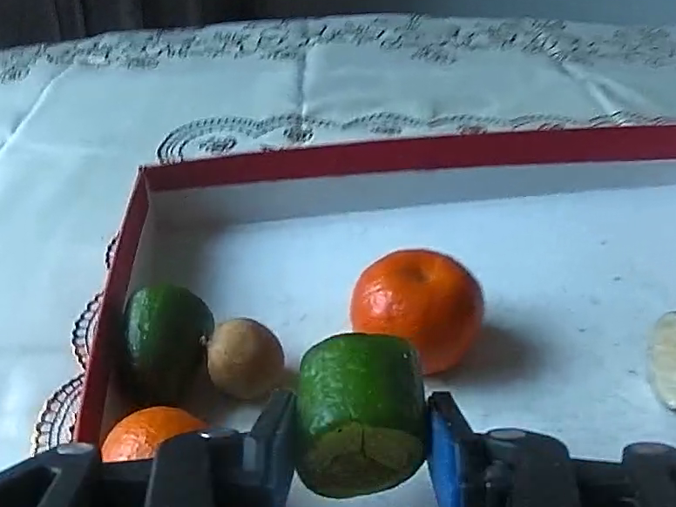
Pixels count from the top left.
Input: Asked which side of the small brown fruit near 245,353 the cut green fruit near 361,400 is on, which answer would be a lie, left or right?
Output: left
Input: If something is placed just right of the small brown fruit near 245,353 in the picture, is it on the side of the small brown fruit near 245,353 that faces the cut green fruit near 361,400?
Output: yes
